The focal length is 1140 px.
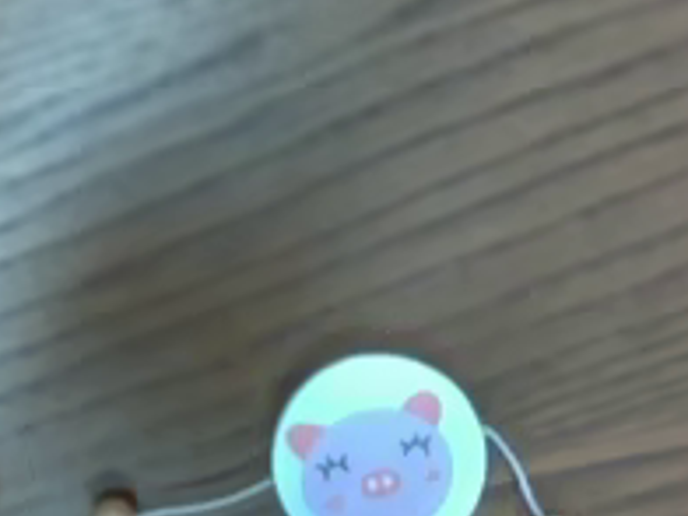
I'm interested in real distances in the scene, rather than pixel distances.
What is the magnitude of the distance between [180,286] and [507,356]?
0.081m

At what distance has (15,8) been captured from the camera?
26.3cm

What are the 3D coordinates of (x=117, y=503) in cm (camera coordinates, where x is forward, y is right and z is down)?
(27.3, -5.5, 6.0)

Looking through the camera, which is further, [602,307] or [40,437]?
[602,307]

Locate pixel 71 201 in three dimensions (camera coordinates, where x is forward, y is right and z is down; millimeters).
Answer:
(270, -66, -14)

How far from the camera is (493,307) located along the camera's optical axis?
29.0 cm

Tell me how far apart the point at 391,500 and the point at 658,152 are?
0.104 metres

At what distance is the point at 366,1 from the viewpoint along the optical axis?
0.913ft

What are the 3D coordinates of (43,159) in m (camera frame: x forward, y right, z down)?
(0.268, -0.072, -0.024)

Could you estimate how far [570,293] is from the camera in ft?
0.962

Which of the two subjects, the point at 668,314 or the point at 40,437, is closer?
the point at 40,437

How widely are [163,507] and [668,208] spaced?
5.54 inches

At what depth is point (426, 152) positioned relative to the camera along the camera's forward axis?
28.4 cm

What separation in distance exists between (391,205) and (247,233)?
0.115 ft

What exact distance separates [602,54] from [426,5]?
0.043 metres

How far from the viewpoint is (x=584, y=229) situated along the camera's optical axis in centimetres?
29.2

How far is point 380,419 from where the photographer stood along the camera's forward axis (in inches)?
10.96

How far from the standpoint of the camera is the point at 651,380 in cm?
29.9

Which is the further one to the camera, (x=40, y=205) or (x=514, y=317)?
(x=514, y=317)

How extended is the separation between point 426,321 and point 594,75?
70mm

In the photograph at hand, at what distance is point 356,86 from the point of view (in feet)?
0.917
